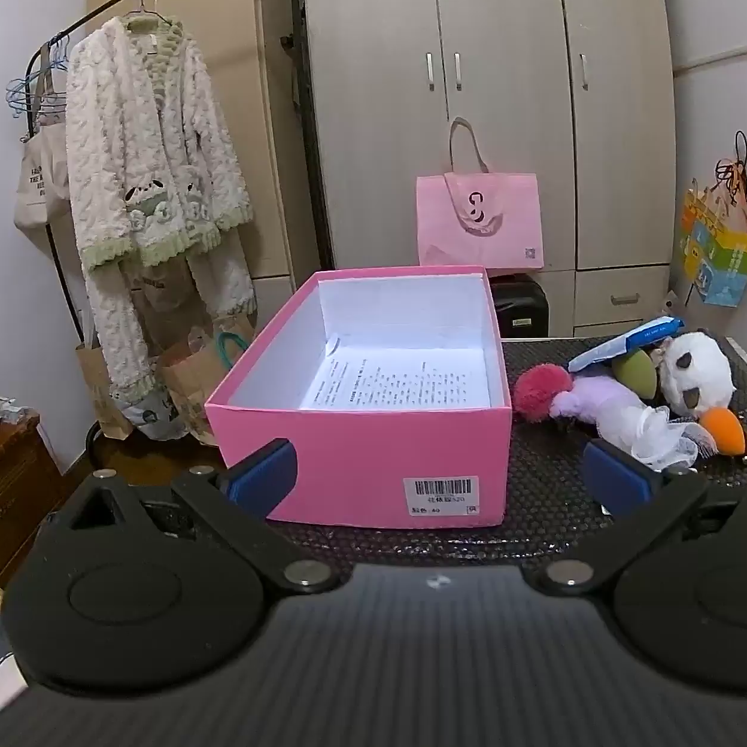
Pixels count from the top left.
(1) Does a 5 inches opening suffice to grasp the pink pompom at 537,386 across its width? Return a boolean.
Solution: true
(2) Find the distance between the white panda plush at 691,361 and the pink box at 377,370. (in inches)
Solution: 13.5
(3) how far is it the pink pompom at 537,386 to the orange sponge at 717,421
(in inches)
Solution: 6.9
